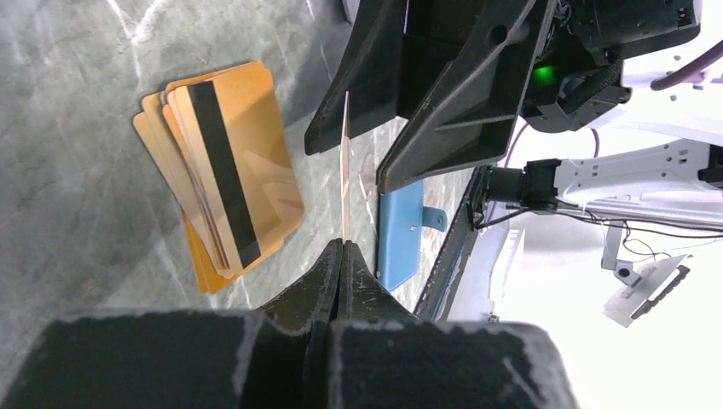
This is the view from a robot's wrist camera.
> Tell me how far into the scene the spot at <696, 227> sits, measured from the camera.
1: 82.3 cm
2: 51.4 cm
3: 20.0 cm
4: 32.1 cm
1: 82.3 cm
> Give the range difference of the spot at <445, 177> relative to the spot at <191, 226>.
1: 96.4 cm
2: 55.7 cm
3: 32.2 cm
3: 32.2 cm
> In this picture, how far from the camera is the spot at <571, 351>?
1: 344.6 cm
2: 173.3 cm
2: 173.3 cm
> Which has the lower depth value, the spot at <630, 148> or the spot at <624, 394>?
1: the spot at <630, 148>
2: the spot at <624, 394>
1: the spot at <630, 148>
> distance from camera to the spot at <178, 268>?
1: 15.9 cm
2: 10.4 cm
1: 15.9 cm
